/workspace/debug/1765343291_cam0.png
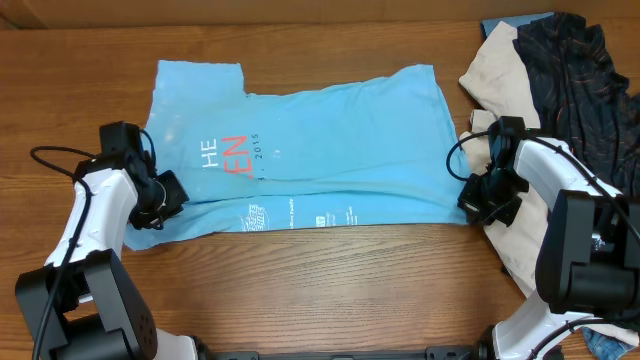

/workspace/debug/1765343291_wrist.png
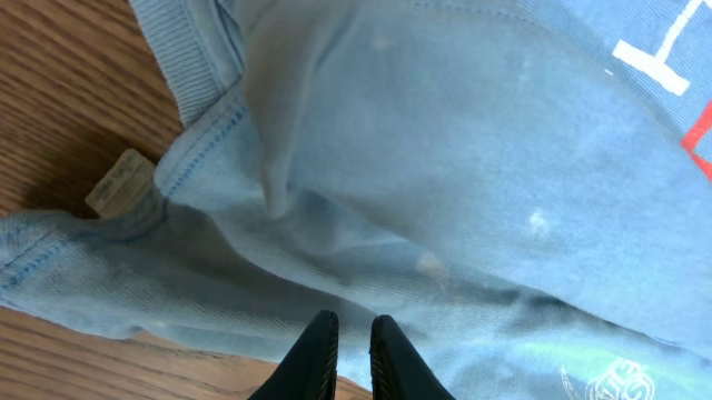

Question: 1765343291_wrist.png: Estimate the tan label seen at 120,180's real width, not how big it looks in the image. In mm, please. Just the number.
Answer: 14

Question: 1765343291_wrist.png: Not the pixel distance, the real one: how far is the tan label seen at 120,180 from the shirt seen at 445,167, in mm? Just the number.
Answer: 107

